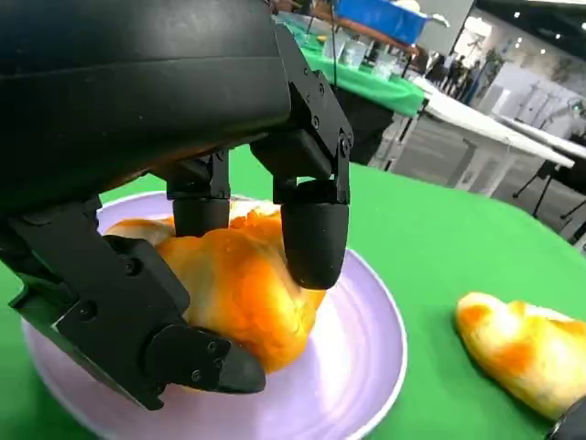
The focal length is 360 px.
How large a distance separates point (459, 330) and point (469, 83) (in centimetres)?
518.8

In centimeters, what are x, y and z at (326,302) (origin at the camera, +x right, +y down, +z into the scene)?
(1.9, 5.3, 23.6)

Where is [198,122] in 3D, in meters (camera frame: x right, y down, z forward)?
(-0.019, -0.019, 0.068)

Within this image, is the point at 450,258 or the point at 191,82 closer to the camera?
the point at 191,82

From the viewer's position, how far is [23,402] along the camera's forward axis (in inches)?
5.34

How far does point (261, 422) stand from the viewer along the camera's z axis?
0.156 metres

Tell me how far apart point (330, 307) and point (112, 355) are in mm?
168

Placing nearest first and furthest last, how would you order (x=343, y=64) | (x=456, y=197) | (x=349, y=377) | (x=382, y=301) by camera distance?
1. (x=349, y=377)
2. (x=382, y=301)
3. (x=456, y=197)
4. (x=343, y=64)

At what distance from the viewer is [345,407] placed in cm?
16.9

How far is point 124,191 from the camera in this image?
28.2cm

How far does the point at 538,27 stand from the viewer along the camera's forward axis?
4448mm

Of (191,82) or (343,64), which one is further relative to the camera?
(343,64)

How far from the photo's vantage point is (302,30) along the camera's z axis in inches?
45.82

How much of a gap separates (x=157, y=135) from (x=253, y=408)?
0.139 metres

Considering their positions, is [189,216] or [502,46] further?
[502,46]

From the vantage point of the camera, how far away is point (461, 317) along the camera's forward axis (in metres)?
0.257

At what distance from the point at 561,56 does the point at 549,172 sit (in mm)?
2416

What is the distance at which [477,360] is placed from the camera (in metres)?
0.237

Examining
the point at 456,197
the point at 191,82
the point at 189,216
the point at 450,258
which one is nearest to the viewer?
the point at 191,82

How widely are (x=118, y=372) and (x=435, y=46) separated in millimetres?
1266

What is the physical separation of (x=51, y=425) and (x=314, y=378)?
11.3 cm

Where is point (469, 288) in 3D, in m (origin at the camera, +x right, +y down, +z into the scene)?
(0.156, 0.061, 0.327)

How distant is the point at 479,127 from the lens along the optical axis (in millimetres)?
1100
